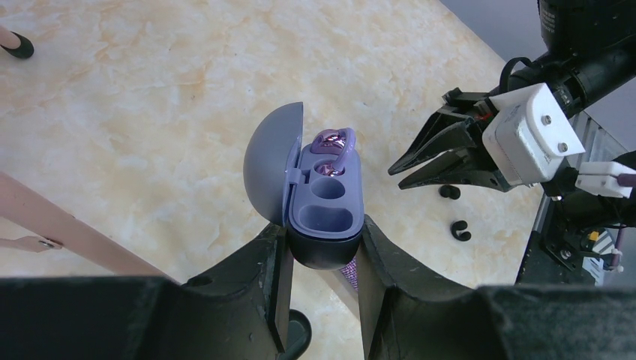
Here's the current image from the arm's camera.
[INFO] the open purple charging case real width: 4.5 cm
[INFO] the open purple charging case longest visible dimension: 6.4 cm
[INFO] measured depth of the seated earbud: 14.0 cm
